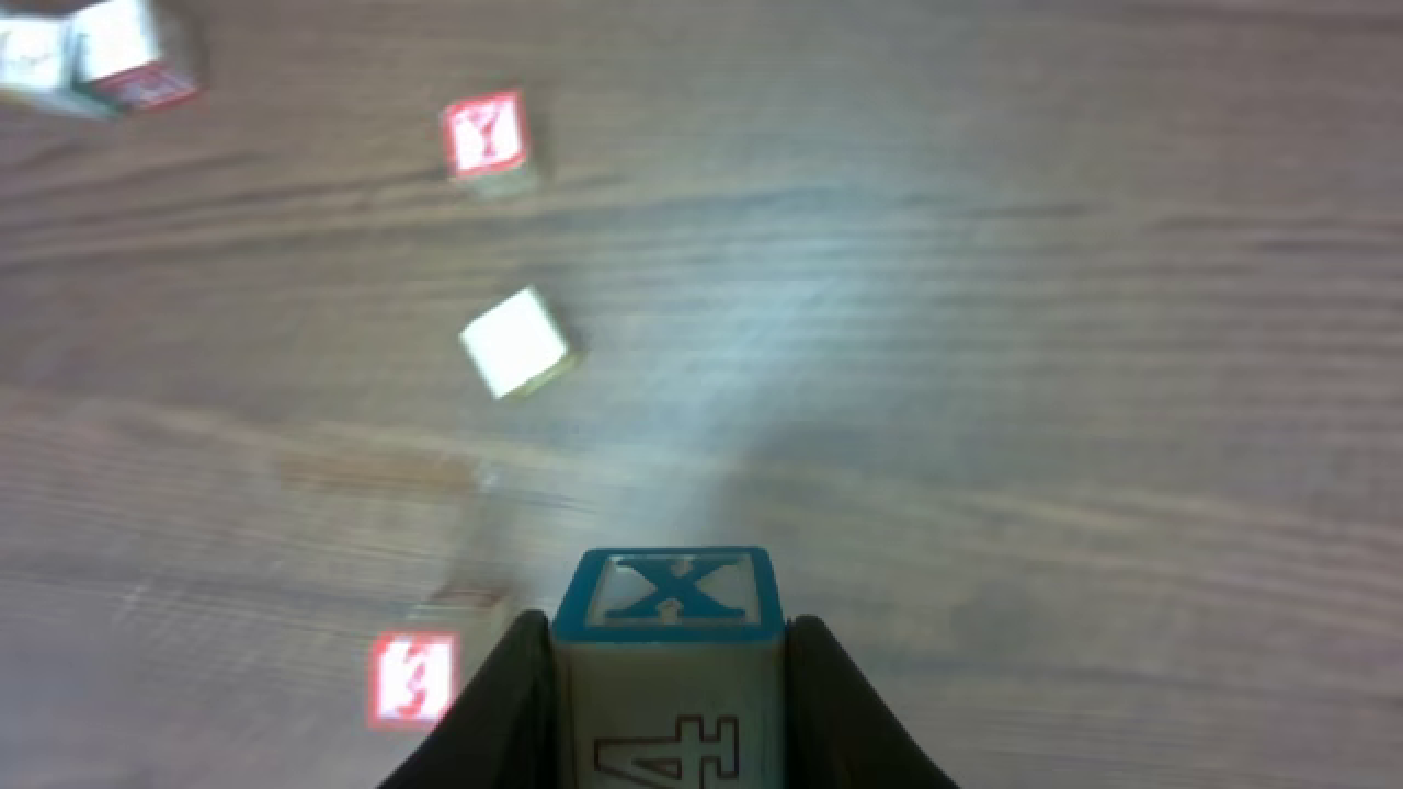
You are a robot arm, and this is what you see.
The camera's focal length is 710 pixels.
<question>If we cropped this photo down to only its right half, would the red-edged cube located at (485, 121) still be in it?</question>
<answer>no</answer>
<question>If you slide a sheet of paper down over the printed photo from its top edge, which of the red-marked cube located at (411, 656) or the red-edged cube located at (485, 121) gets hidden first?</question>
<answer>the red-edged cube</answer>
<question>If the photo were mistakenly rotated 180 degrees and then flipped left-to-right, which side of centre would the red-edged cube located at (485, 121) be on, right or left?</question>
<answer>left</answer>
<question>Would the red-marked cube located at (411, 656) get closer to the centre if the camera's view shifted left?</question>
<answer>yes</answer>
